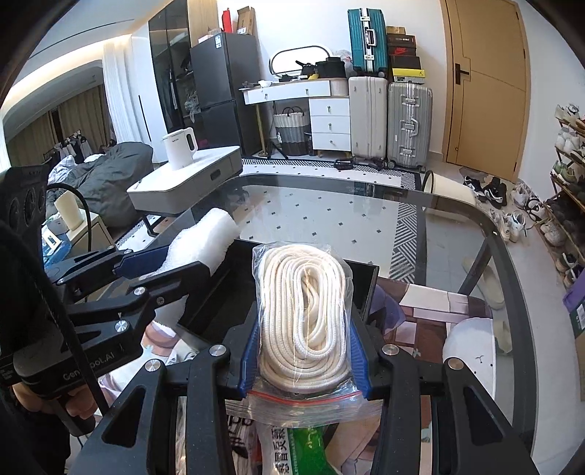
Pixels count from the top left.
what is distance of the kettle seen at [178, 146] to the camera
(in millimetres)
The camera is 1034 mm from the kettle seen at [178, 146].

What's farther from the viewpoint: the point at [335, 392] or the printed mat seen at [431, 310]?
That's the printed mat seen at [431, 310].

The point at [441, 110]: less than 1000 mm from camera?
no

camera to the point at [469, 297] distance pls
(in millimetres)
The point at [469, 297] sits about 236 mm away.

Camera distance of the point at [167, 167] in millimetres?
1194 mm, roughly.

